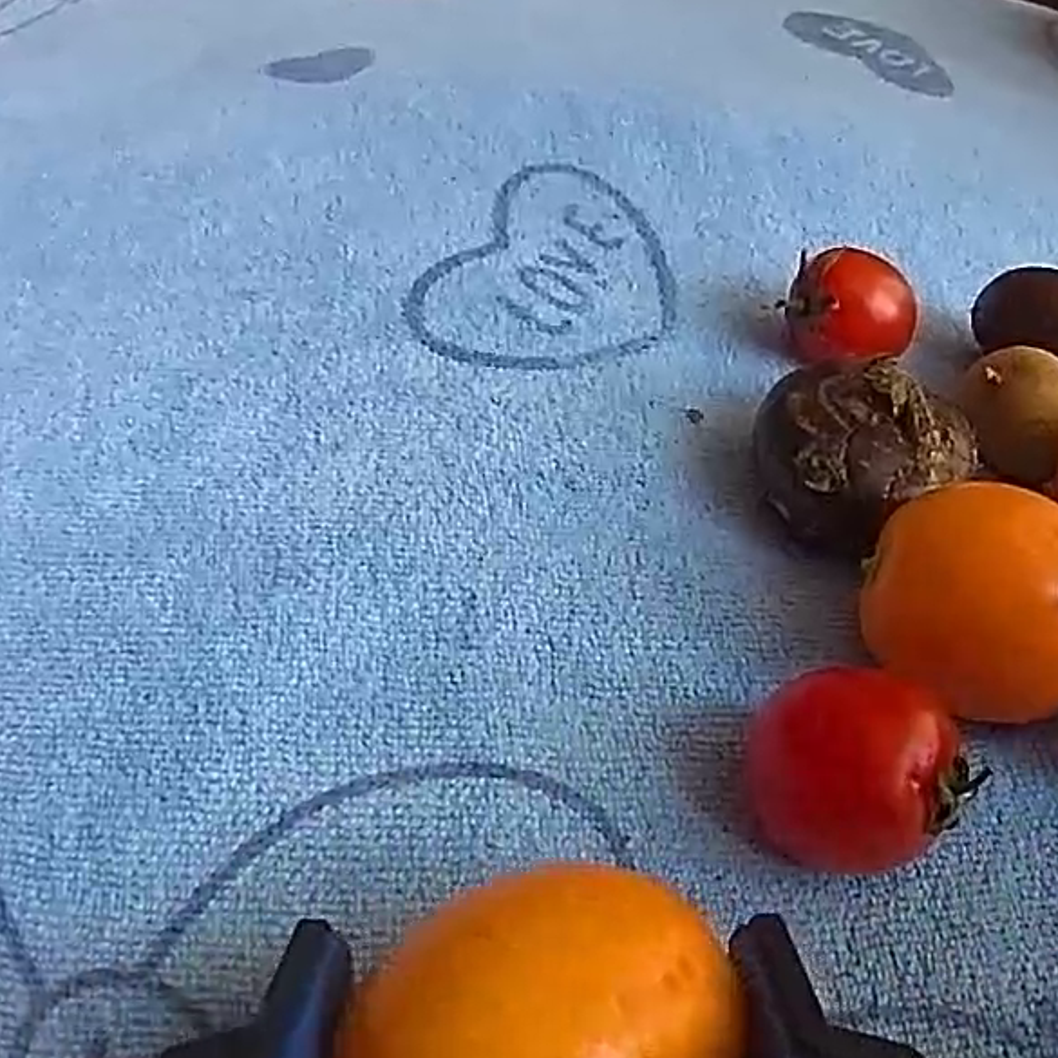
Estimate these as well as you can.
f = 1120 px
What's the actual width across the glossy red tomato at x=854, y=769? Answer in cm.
2.9 cm
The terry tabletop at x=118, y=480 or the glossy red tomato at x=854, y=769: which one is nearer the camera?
the glossy red tomato
